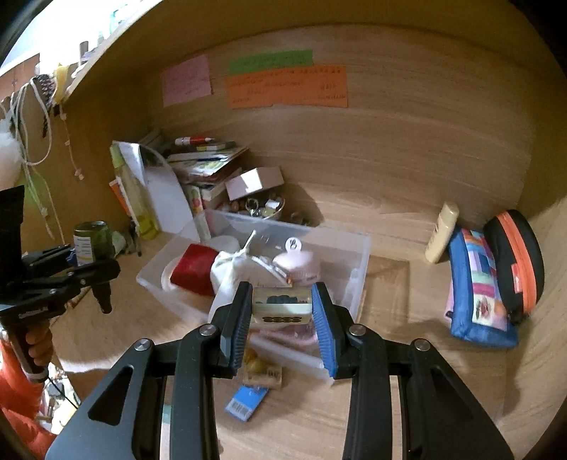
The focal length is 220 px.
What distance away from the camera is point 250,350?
7.79 inches

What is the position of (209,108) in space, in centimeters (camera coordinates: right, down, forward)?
(-13.4, -24.2, 35.1)

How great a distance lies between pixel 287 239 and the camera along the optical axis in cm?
30.3

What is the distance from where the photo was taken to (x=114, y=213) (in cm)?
40.3

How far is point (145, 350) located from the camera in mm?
60

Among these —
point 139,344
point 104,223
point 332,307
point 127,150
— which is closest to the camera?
point 139,344

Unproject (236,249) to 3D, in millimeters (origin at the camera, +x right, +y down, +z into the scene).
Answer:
(-65, 22, 324)

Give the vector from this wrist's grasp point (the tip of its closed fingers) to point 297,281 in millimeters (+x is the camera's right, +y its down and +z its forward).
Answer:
(19, 16, 116)

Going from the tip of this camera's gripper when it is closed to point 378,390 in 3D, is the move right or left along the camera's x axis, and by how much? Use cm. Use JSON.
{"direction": "right", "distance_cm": 2.6}

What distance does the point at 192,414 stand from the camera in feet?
0.127

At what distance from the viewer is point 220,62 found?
0.925 feet

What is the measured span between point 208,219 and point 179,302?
6.74 inches

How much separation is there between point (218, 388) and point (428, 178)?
397mm

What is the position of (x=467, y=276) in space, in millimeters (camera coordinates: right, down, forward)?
(232, 51, 195)

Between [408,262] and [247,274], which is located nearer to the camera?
[247,274]

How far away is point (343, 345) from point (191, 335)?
0.188ft

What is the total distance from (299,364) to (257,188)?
0.250 m

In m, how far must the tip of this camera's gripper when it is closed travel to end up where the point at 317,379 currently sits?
0.142

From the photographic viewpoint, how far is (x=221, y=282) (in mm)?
191

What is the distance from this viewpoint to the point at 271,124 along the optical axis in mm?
330

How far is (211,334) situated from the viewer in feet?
0.243

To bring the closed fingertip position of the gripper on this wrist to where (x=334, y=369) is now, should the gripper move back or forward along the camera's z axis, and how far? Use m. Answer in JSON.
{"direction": "back", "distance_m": 0.066}

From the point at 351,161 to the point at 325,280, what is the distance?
18.4 centimetres

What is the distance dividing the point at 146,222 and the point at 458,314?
554 millimetres

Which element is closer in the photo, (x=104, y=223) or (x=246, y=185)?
(x=104, y=223)

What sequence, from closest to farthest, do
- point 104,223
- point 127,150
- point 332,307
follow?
point 332,307
point 104,223
point 127,150

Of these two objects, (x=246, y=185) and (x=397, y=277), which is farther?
(x=246, y=185)
